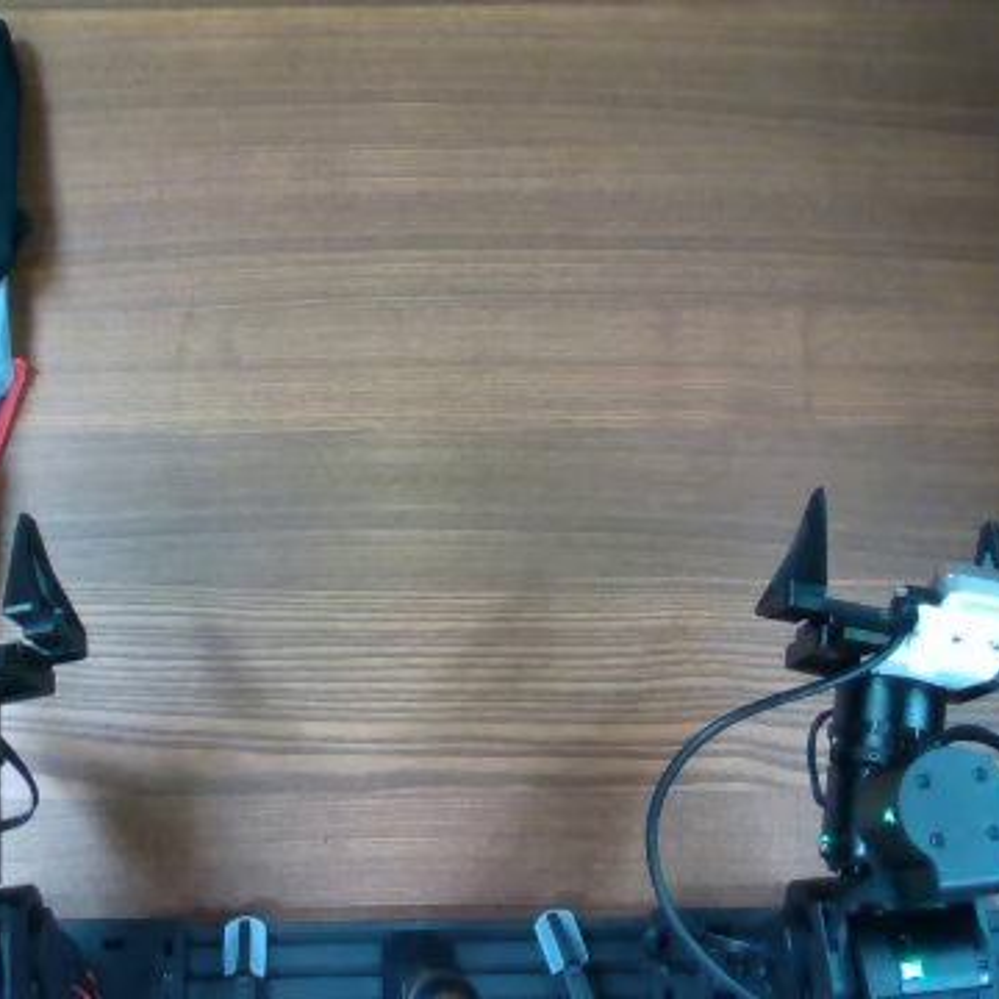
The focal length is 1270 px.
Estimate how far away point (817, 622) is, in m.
0.692
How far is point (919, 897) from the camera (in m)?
0.595
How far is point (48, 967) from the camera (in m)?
0.702
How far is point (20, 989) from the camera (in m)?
0.644
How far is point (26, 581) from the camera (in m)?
0.699
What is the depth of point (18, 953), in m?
0.647
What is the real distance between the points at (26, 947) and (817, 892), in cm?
43.2
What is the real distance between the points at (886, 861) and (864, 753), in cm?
6.1
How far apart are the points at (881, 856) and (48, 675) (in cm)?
45.6
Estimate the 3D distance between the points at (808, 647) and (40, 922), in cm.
45.0
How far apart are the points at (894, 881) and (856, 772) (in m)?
0.063
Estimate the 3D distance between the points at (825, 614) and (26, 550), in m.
0.444
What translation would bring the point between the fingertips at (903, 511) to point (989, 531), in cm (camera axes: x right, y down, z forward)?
4.6, 1.1, -0.8
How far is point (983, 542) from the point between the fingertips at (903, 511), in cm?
4.9
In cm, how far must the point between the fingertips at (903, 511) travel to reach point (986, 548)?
5.0
